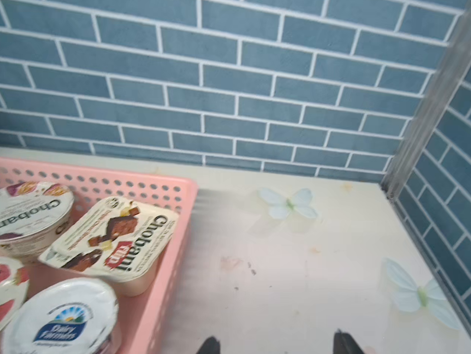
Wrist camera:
Counting only the direction the gripper points, the small blue-white cup at (62, 330) is ahead of the jaw tips by 2.9 inches.
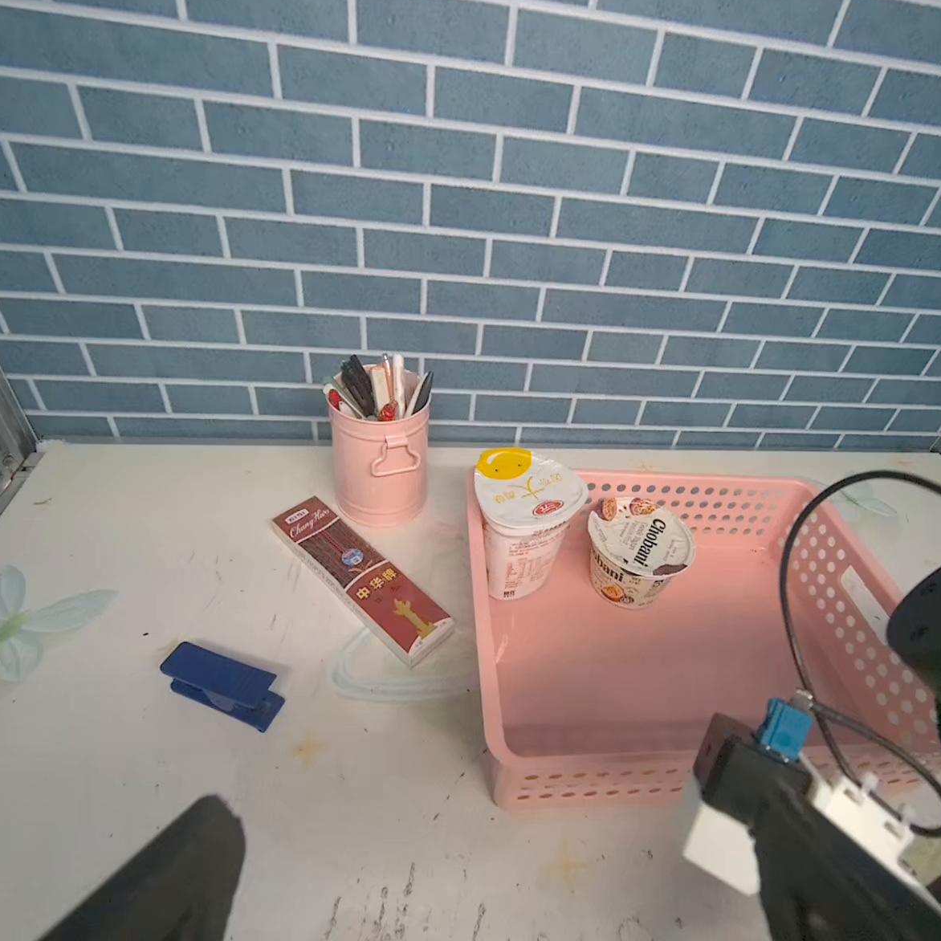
Counting only the direction the gripper points, the basket at (574, 779) is ahead of the jaw tips by 6.1 inches.
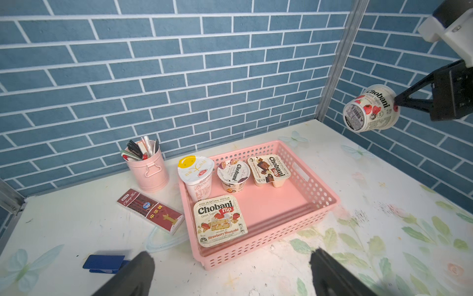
Counting only the direction the gripper points, the pink basket at (276, 205) is ahead of the jaw tips by 11.4 inches.
